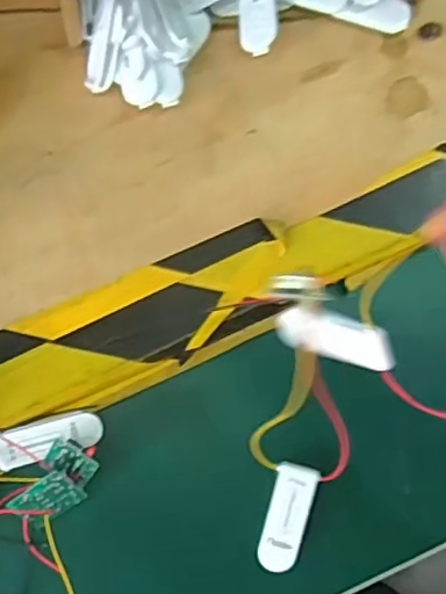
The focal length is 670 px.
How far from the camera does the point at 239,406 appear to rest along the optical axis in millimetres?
368

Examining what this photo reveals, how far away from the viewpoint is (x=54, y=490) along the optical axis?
32.7 centimetres

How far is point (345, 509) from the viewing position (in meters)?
0.365

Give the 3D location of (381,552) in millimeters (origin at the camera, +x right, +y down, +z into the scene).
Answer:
(88, 143, 369)

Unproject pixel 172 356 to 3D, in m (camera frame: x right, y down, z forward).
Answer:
(-0.028, 0.034, 0.364)

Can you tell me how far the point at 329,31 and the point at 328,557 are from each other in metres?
0.287

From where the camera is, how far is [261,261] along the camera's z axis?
0.379 meters

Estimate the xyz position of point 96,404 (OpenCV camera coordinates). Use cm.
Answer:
(-6.8, 5.9, 35.5)

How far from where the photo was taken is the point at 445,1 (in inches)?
17.07

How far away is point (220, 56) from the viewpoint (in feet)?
1.313

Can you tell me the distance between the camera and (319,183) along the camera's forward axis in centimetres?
39.5

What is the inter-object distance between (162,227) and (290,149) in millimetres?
82

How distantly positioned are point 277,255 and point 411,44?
14.3 cm

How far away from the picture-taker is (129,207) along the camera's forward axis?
1.236ft

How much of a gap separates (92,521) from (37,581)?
0.144ft

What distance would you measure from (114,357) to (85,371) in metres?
0.017

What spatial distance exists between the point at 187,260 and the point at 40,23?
154 mm

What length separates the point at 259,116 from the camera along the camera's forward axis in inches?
15.68
